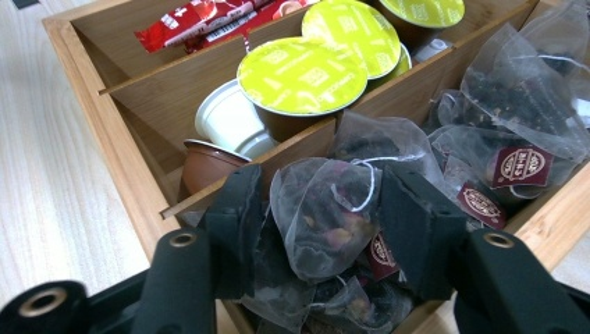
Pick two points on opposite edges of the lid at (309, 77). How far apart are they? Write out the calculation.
Actual size ≈ 5.2 cm
Edges: (239, 70), (366, 84)
Apparent size = √((366 − 239)² + (84 − 70)²) = 128 px
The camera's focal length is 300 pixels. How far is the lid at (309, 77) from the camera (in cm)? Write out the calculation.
Distance from the camera = focal length × actual size ÷ apparent size = 300 × 5.2 ÷ 128 = 12.2 cm
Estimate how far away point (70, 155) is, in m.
0.203
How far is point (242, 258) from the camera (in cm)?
7.1
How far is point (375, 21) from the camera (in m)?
0.160
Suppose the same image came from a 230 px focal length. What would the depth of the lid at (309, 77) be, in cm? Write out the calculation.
Distance from the camera = focal length × actual size ÷ apparent size = 230 × 5.2 ÷ 128 = 9.3 cm
